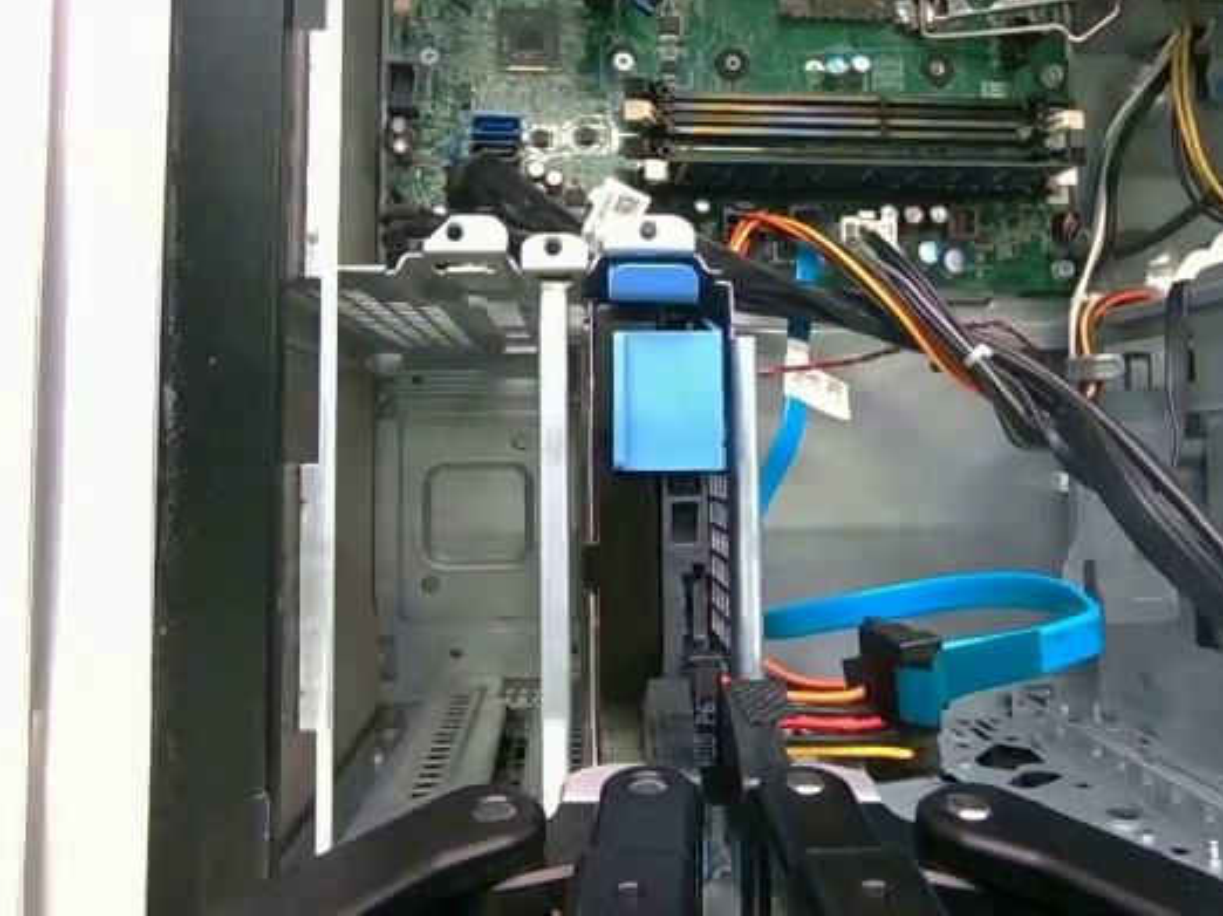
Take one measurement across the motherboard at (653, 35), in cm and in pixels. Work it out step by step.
Actual span ~ 24.1 cm
Opposite edges: (389, 29), (1066, 45)
Apparent span = sqrt((1066 - 389)**2 + (45 - 29)**2) = 677 px
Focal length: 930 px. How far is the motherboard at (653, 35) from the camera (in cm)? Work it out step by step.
Distance = focal length * actual span / apparent span = 930 * 24.1 / 677 = 33.1 cm
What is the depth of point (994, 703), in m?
0.326
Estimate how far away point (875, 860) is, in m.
0.093
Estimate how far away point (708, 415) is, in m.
0.174
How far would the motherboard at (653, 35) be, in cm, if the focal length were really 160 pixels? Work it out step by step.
Distance = focal length * actual span / apparent span = 160 * 24.1 / 677 = 5.7 cm
